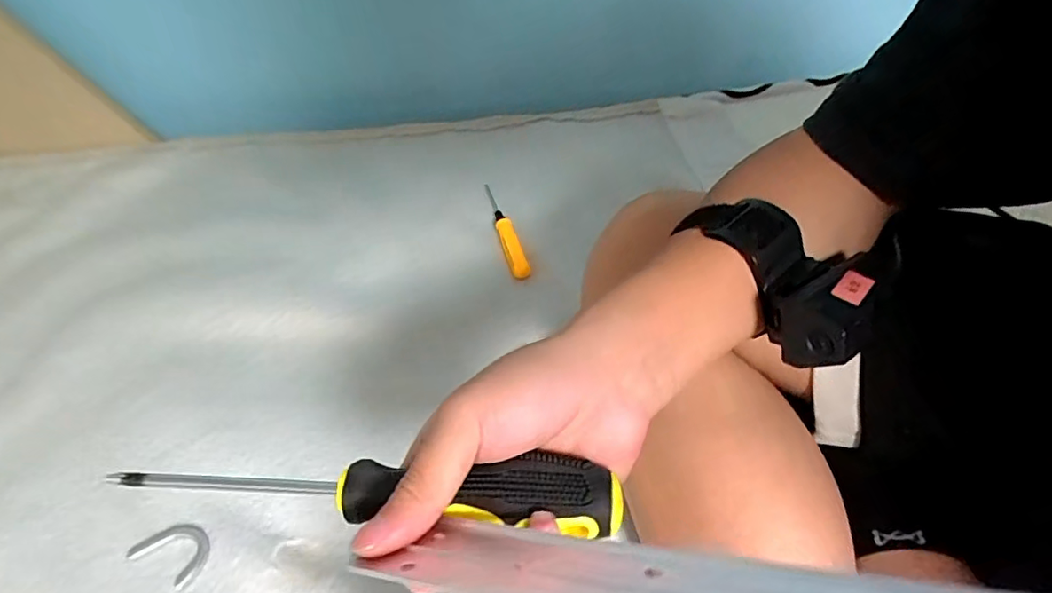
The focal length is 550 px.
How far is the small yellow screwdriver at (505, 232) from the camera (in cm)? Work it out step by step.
Edges: (486, 184), (525, 279)
True size parallel to the image plane ≈ 9.9 cm
Apparent size = sqrt((525 - 486)^2 + (279 - 184)^2) = 103 px
Distance = focal length * true size / apparent size = 550 * 9.9 / 103 = 52.9 cm
